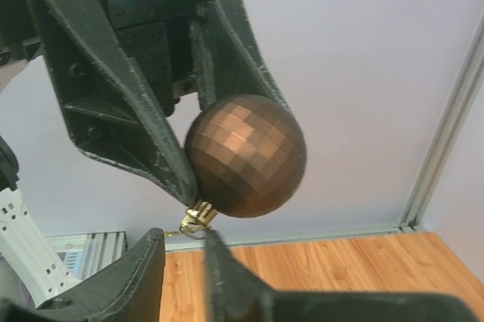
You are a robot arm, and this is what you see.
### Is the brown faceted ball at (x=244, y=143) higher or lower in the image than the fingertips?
higher

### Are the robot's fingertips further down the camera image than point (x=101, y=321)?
no

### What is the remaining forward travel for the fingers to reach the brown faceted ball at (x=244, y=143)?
7 millimetres

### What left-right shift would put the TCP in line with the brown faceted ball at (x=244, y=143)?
right: 22 millimetres

